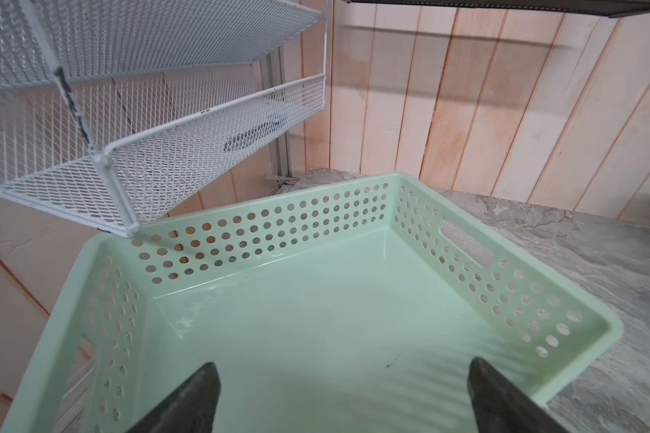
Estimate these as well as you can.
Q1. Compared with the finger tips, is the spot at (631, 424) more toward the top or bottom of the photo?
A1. bottom

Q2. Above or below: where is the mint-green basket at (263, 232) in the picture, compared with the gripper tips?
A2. above

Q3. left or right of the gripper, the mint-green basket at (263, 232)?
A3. left

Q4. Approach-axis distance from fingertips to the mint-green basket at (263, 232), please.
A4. about 0.199 m

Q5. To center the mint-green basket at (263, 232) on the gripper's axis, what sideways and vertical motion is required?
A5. left by 0.089 m, down by 0.045 m

